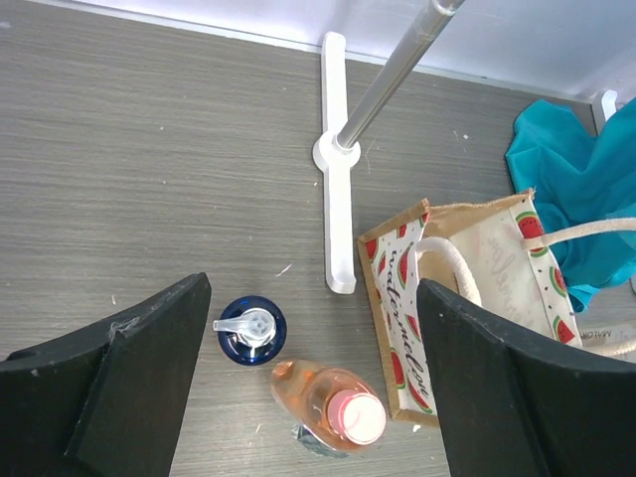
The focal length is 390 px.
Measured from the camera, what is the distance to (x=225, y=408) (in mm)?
406

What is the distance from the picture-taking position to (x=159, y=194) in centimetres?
45.2

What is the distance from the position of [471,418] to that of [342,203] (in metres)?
0.397

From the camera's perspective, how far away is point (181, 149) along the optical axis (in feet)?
1.555

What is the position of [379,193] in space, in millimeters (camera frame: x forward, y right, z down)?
(528, 83, -63)

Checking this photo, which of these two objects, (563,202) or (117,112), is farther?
(563,202)

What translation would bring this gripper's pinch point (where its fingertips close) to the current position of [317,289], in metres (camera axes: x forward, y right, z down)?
(0.319, 0.001, 0.043)

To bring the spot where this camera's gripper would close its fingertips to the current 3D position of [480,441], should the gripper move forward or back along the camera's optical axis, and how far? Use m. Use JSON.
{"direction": "back", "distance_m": 0.056}

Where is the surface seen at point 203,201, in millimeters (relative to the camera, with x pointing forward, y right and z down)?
(463, -137, -46)

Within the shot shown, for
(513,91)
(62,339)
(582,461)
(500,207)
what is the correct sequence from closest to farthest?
(582,461) < (62,339) < (500,207) < (513,91)

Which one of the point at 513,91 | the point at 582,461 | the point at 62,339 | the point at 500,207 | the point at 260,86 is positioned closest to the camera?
the point at 582,461

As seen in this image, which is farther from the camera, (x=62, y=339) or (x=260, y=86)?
(x=260, y=86)

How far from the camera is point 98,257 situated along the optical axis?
0.417m

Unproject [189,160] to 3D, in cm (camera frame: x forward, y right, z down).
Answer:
(47.3, -15.7, -9.7)

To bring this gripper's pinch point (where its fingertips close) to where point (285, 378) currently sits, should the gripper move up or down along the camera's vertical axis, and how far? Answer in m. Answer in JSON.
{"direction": "down", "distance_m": 0.104}

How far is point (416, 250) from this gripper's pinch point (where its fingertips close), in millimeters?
218

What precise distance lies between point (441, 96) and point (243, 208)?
0.365m

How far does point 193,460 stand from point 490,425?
38.4 cm

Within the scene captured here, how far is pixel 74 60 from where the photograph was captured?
1.546 feet

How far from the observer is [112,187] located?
44.1cm

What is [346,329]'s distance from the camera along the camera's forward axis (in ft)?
1.522

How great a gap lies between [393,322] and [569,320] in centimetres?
17.0

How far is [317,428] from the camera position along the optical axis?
0.266m

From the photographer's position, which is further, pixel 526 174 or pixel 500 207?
pixel 526 174

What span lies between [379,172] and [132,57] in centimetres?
35.3

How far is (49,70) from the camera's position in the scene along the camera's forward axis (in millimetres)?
460

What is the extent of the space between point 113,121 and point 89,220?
0.126 metres
